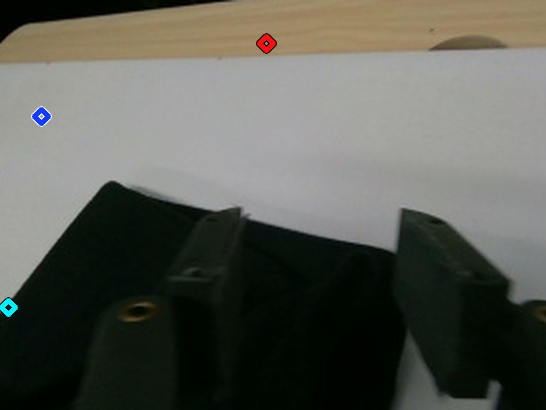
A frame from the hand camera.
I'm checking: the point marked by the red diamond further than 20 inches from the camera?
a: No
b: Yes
a
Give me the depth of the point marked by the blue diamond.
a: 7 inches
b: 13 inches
b
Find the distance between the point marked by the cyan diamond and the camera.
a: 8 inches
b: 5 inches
a
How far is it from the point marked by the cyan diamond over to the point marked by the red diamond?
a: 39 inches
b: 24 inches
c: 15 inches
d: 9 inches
d
